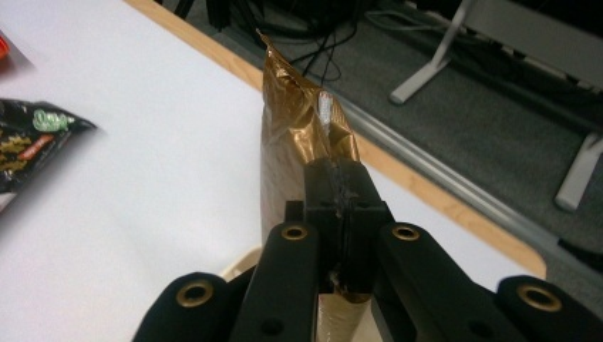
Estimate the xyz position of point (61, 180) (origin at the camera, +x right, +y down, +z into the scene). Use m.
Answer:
(-0.237, 0.010, 0.305)

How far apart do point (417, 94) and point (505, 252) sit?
1.273 metres

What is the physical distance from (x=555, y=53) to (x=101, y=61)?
153.8 cm

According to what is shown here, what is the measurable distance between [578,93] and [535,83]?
0.212 meters

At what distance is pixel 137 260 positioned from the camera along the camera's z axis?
26.8 centimetres

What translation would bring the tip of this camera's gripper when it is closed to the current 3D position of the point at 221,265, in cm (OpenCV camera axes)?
(-7.9, 7.7, 16.0)

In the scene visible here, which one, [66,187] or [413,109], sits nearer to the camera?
[66,187]

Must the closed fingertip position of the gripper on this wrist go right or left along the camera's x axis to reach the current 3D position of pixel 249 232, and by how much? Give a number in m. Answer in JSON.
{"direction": "left", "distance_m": 0.057}

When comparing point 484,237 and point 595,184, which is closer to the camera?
point 484,237

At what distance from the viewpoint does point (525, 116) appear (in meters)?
1.454

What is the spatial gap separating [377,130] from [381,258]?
4.098 ft

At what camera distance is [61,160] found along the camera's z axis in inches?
12.50

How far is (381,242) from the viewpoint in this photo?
0.234 ft

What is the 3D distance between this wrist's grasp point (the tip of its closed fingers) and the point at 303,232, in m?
0.041

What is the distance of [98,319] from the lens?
239 millimetres

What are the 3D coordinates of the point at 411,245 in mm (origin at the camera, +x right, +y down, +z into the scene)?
(25, 17, 69)

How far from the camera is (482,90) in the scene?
1532 mm

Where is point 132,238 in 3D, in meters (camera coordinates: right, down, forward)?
(-0.152, 0.062, 0.278)

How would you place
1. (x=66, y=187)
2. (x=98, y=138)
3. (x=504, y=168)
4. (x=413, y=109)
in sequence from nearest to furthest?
(x=66, y=187), (x=98, y=138), (x=504, y=168), (x=413, y=109)

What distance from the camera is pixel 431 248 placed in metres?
0.067

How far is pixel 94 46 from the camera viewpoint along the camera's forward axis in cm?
42.7

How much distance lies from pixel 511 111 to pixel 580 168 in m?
0.372

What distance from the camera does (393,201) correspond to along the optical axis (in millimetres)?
330

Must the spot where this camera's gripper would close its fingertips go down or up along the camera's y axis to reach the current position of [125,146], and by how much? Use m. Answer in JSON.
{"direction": "up", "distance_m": 0.033}

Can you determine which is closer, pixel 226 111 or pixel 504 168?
pixel 226 111

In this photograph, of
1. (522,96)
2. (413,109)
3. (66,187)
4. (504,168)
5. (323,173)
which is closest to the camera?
(323,173)

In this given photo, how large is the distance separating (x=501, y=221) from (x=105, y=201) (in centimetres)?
120.8
